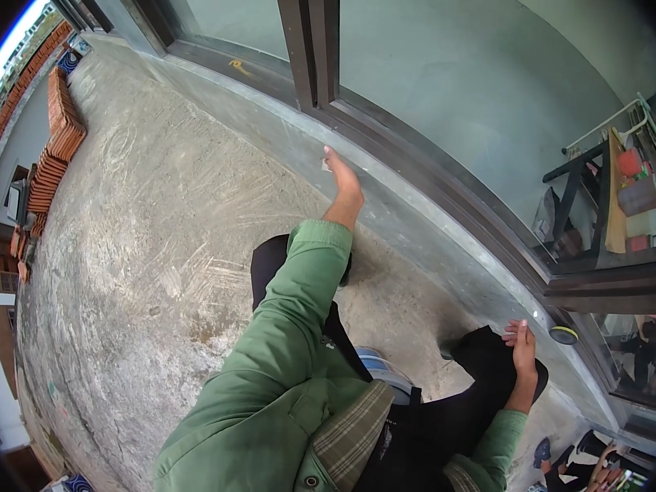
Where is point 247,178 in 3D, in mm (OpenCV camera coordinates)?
(-341, -285, 1012)

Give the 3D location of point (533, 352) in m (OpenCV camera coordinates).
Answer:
(0.457, 0.236, 0.387)

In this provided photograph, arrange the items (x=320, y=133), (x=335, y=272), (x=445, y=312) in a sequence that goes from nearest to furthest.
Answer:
1. (x=335, y=272)
2. (x=320, y=133)
3. (x=445, y=312)

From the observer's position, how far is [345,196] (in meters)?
0.471

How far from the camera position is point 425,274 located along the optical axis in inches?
35.90

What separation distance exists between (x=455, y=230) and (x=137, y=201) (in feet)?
4.458

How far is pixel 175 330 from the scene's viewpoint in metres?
0.914

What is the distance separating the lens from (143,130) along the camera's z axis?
106.6 centimetres

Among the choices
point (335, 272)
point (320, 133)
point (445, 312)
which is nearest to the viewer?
point (335, 272)

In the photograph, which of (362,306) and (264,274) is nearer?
(264,274)

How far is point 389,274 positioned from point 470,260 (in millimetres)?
443

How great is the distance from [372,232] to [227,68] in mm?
759

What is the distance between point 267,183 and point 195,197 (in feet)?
1.118

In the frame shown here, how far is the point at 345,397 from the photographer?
0.866ft

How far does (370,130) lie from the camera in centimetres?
47.3

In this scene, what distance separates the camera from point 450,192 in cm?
45.9

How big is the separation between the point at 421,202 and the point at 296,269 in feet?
1.000

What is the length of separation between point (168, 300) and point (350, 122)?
100.1 centimetres

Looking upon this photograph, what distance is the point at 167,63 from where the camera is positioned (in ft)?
2.077

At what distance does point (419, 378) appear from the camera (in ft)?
2.874

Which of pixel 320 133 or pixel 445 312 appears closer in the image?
pixel 320 133

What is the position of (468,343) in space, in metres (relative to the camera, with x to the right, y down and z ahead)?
(0.492, 0.340, 0.738)

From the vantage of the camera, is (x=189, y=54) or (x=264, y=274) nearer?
(x=264, y=274)
